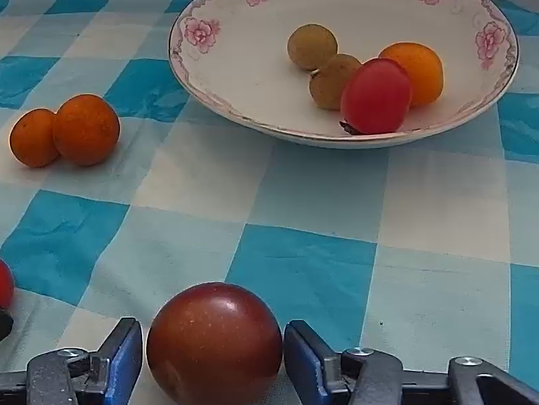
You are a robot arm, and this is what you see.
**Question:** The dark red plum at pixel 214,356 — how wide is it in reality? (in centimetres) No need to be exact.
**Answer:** 4

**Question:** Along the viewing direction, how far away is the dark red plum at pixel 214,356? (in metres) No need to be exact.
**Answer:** 0.12

